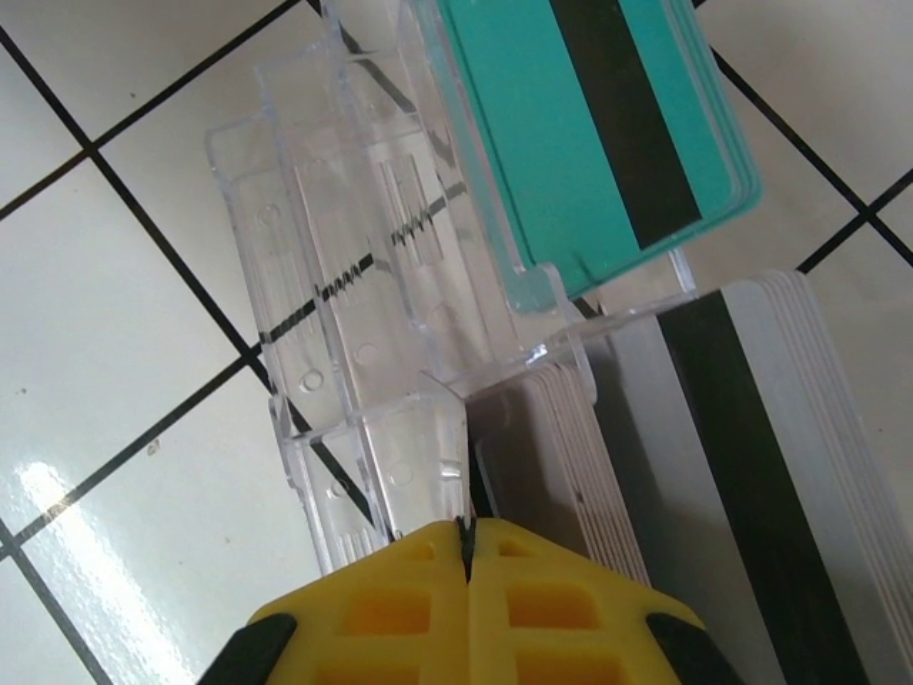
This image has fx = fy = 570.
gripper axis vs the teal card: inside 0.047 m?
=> No.
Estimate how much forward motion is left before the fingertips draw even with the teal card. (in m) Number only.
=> 0.035
